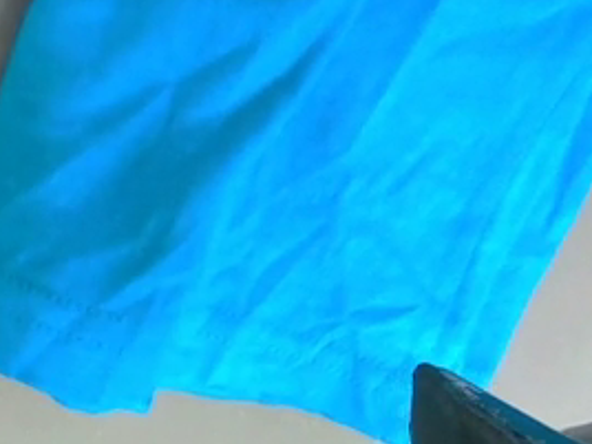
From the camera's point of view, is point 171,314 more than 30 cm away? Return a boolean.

False

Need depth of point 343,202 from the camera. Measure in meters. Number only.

0.216

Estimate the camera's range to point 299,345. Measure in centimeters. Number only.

22.9

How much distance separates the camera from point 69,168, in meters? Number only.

0.173

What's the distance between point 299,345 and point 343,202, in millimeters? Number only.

41

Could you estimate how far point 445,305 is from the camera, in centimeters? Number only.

23.9

